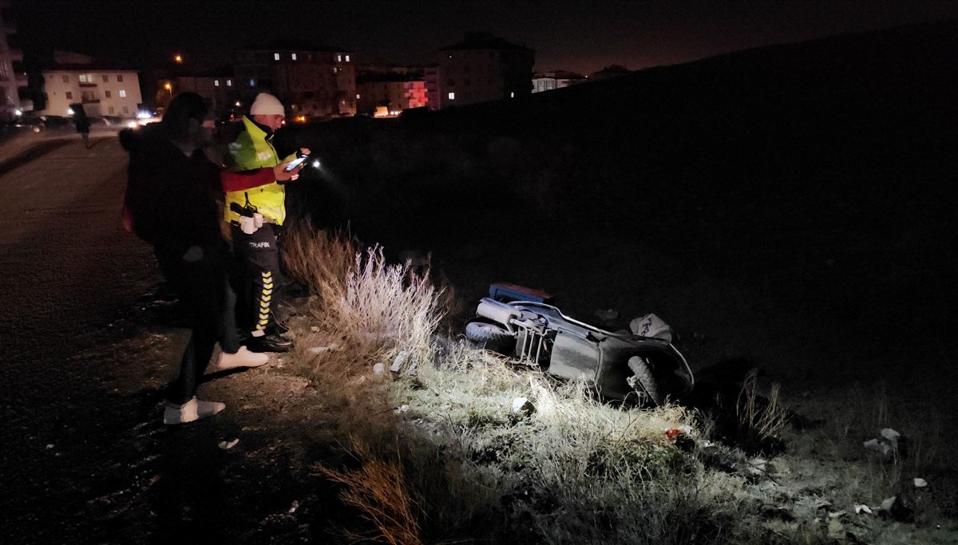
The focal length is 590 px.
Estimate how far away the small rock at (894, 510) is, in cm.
343.4
